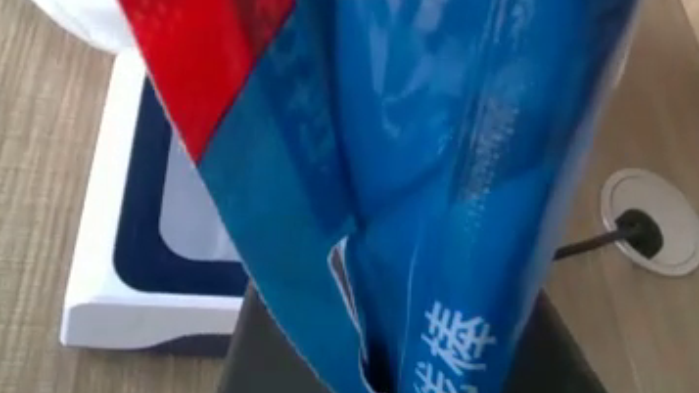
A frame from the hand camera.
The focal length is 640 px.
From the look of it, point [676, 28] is 0.418 meters from the camera.
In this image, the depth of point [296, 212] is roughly 0.062 meters.
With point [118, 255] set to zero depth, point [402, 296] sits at -0.114 meters.
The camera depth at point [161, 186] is 0.193 meters.
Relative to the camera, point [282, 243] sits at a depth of 0.065 meters.
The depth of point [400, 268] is 0.065 meters.
